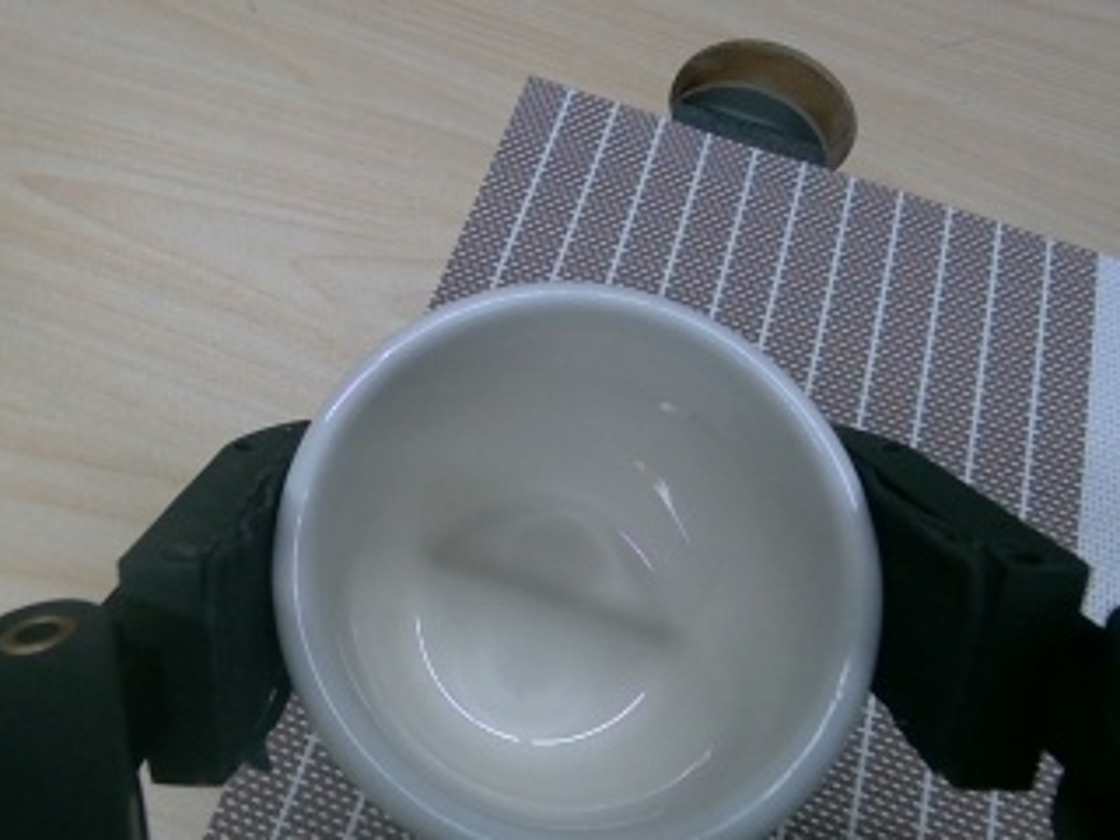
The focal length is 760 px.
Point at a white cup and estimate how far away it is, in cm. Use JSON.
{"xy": [572, 561], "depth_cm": 10.1}
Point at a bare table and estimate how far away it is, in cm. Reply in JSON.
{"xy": [99, 225], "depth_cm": 18.3}
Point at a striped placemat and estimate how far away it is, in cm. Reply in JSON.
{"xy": [974, 316], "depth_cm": 18.2}
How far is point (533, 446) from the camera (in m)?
0.098
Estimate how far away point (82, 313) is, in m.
0.175
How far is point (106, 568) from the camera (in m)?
0.155
